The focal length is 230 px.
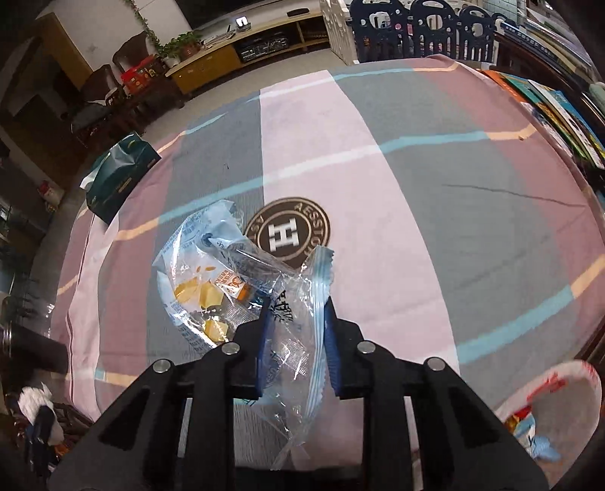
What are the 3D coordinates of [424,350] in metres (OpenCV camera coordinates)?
(0.087, 0.073, 0.133)

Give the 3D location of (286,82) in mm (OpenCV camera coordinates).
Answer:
(-24, -297, 348)

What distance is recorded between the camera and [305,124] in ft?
0.889

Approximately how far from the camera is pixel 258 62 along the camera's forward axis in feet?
5.420

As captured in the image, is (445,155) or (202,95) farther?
(202,95)

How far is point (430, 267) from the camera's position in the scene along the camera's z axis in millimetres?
158

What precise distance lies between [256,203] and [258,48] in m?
2.093

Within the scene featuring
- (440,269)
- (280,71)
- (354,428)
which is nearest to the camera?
(354,428)

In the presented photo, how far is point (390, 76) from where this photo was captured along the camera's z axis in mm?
288

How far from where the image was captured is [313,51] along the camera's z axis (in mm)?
1558

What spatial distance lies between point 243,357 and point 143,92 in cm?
243.1

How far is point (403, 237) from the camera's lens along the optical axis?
0.571 ft

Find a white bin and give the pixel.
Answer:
(567,393)

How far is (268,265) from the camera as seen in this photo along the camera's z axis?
0.439 ft

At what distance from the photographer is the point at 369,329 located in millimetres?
152

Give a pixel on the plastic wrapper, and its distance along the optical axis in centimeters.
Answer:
[242, 280], 13.1 centimeters

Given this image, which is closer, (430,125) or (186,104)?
(430,125)

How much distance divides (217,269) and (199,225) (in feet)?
0.114

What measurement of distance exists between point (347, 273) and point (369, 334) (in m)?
0.050
